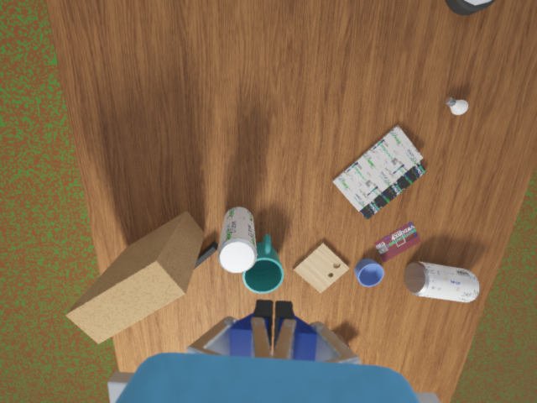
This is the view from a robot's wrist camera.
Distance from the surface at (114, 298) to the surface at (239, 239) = 16.1 centimetres
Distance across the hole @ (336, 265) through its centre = 1.6 centimetres
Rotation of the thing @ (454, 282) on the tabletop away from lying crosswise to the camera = 13 degrees
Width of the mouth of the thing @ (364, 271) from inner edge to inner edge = 4.9 centimetres
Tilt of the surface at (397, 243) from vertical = 90 degrees
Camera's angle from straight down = 19 degrees
